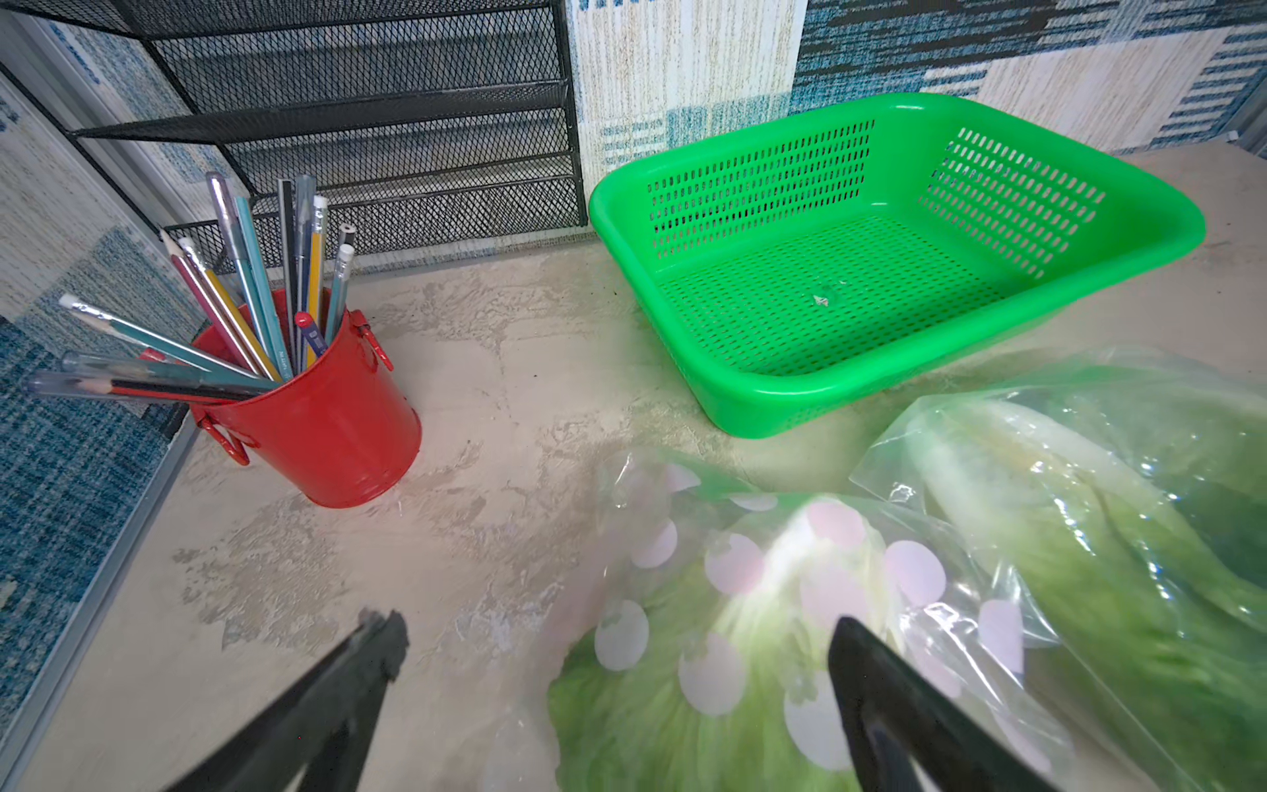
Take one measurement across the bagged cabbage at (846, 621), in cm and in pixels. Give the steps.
Real size ≈ 23.5 cm
Endpoints: (546, 621), (1040, 621)
Size in pixels = 1040 − 546 = 494 px
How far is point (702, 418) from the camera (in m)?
0.337
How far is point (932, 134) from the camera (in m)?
0.422
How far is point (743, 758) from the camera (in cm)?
14.6
